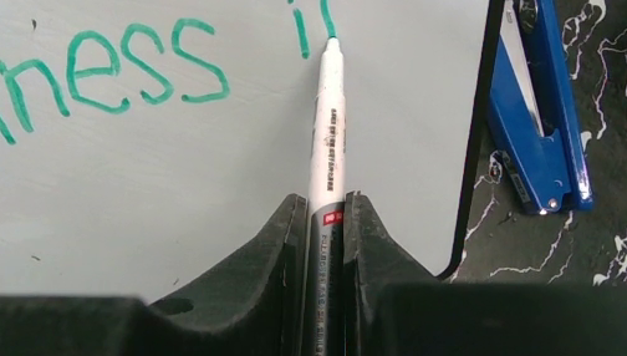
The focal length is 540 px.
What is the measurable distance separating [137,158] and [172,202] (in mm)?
27

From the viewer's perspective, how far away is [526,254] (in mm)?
330

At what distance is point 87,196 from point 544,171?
24.5 centimetres

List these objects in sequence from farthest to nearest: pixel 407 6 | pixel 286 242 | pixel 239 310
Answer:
pixel 407 6, pixel 286 242, pixel 239 310

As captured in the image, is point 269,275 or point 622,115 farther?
point 622,115

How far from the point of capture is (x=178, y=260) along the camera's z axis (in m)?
0.262

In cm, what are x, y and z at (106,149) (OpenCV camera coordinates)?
(-7.9, -1.1, 21.3)

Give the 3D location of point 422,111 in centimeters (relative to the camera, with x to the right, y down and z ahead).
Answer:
(4.4, -2.7, 21.2)

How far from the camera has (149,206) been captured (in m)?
0.236

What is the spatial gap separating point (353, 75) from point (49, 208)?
13.8cm

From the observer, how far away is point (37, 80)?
191mm

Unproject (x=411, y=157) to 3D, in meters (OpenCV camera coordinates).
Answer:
(0.042, -0.009, 0.228)

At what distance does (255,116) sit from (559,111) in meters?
0.202

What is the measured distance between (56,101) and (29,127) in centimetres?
1.7

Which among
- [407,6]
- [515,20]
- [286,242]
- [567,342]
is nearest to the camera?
[567,342]

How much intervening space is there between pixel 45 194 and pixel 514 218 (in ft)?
0.849

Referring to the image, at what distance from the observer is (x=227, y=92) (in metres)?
0.200

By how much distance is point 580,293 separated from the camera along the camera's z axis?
33 millimetres

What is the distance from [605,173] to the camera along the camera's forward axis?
34.1cm

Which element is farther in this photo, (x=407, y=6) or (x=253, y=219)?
(x=253, y=219)

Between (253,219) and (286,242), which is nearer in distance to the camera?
(286,242)

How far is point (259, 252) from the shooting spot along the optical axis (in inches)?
4.19

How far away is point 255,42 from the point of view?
0.613 ft
